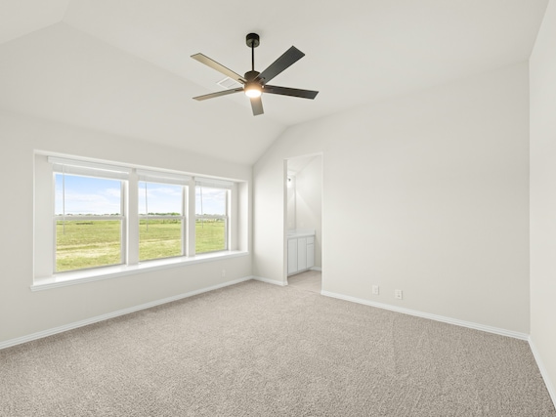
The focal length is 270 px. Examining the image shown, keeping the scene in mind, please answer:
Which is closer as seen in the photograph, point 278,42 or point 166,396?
point 166,396

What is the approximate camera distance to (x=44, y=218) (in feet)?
10.4

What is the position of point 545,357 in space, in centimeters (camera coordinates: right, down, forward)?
(219, 122, 235)

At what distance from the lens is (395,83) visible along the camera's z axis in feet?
11.4

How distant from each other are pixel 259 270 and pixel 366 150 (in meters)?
3.00

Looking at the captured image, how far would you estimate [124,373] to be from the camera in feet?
7.32

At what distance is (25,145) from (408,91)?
4561 millimetres

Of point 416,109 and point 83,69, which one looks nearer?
point 83,69

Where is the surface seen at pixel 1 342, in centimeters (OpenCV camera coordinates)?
(-273, 132, 257)

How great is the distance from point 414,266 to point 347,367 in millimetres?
1872

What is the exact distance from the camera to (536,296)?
8.89 ft

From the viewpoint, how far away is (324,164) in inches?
178

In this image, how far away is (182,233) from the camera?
480cm

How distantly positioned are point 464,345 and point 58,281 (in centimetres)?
441

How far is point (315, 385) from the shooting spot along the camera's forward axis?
215 centimetres

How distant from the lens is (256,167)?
5.53 m

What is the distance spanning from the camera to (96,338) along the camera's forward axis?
2.83m

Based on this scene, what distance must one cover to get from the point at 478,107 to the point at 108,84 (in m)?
4.17

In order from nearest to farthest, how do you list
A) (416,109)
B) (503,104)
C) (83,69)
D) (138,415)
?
(138,415)
(83,69)
(503,104)
(416,109)

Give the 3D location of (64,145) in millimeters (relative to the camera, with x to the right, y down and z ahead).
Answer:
(-2453, -716, 3015)

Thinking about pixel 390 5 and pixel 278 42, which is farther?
pixel 278 42

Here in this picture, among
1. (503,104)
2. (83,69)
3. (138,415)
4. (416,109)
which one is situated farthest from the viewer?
(416,109)

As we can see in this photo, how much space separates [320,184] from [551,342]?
4.95m
